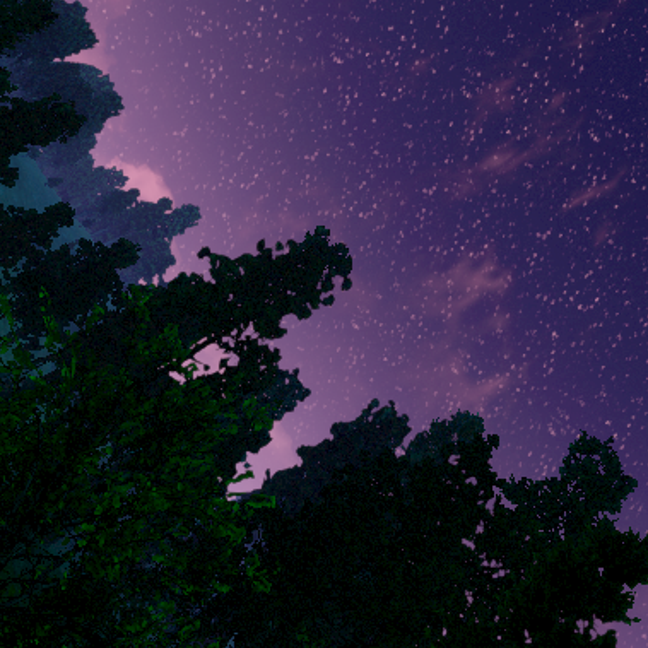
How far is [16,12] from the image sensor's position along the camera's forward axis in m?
74.9

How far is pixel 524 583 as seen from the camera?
60.2ft

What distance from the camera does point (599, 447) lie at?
206 feet

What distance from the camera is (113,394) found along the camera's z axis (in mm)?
16471

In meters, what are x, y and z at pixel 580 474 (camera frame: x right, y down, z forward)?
(29.19, 17.09, 58.34)

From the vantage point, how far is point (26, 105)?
7984cm

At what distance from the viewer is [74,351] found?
11712mm

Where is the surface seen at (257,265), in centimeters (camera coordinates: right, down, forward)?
(-857, -786, 7756)

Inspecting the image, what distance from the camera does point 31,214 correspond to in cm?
8428

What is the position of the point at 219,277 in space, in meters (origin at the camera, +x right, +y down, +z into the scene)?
(-13.64, -6.15, 77.58)

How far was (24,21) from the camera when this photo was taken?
2984 inches

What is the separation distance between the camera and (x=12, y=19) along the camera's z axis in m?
72.8

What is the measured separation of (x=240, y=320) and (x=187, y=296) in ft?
25.8
